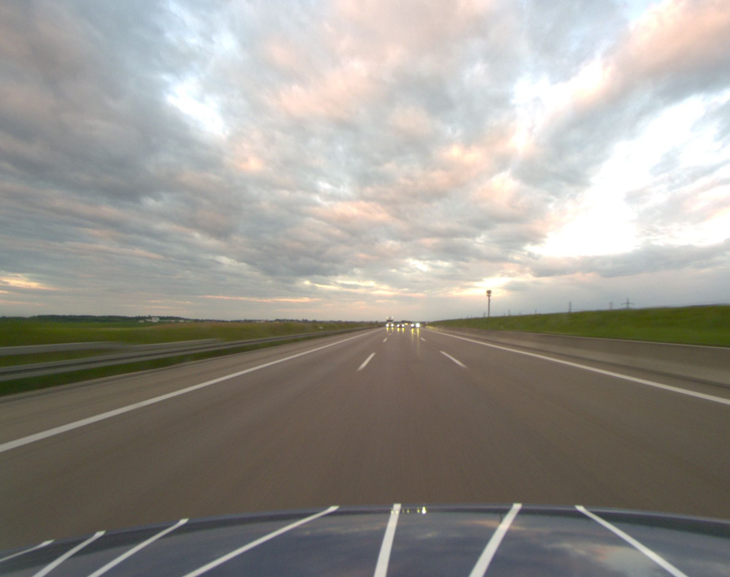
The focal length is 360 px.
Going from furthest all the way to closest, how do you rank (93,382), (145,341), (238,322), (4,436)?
(238,322), (145,341), (93,382), (4,436)

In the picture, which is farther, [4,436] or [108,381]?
[108,381]

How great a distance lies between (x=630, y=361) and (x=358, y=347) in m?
16.9

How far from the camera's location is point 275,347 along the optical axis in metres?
24.9

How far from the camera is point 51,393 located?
951 centimetres

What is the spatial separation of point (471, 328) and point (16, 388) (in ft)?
104

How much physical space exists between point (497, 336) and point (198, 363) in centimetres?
1878

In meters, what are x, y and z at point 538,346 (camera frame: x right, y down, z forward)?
(8.71, 2.87, 16.75)

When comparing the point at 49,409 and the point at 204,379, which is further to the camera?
the point at 204,379

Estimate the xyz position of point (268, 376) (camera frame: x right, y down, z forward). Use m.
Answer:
(-3.08, 2.90, 11.66)

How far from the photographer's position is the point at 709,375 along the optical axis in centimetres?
714

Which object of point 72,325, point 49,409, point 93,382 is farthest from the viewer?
point 72,325

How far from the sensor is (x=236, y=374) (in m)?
12.4

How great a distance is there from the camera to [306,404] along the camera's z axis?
7.44m

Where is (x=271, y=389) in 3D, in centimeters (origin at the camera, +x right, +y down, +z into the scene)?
(-240, 265, 932)

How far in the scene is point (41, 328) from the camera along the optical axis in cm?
1331

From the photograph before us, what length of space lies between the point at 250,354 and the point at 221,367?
6265mm

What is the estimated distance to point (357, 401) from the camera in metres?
7.51

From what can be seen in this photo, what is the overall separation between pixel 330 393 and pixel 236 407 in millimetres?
2053

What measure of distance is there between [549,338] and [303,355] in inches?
486

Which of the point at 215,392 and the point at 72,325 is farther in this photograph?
the point at 72,325

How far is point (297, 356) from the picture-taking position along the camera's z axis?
60.2ft

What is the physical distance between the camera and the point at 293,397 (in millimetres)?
8229
